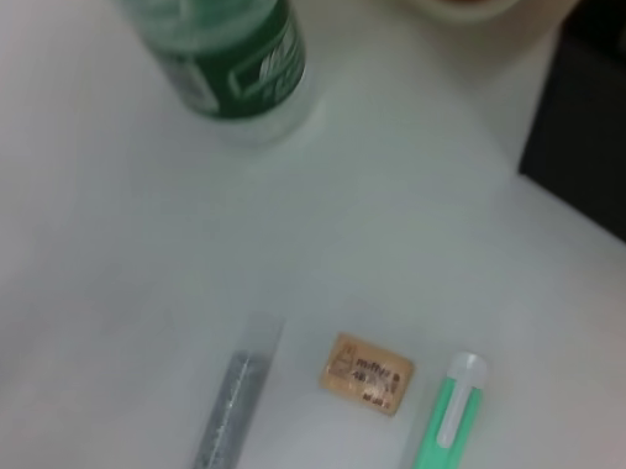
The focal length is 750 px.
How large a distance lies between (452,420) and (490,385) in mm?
24

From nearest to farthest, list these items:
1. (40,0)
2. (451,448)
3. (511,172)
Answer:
1. (451,448)
2. (511,172)
3. (40,0)

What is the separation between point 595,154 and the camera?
0.836 ft

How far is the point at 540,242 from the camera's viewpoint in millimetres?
298

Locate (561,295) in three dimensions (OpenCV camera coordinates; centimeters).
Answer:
(9.7, 2.4, 29.0)

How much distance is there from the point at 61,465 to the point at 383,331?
0.136 meters

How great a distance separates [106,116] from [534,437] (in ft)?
0.756

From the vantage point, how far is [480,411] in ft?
0.916

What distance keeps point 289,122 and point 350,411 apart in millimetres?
123

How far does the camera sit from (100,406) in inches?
11.84

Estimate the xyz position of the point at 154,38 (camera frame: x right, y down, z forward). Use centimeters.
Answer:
(-5.4, -6.6, 25.9)

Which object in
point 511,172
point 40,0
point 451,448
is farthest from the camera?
point 40,0

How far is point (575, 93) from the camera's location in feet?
0.765

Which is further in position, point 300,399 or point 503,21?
point 503,21

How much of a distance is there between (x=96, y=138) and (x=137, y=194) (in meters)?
0.036

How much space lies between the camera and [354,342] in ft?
0.935

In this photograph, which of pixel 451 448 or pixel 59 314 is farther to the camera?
pixel 59 314

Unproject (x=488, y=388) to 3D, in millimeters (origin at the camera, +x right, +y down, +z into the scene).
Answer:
(67, 58, 282)

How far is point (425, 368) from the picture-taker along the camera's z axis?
0.943 feet

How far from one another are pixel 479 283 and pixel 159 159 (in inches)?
5.90

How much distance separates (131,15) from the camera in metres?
0.253

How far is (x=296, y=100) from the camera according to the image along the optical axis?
1.012 ft

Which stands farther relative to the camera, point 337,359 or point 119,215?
point 119,215
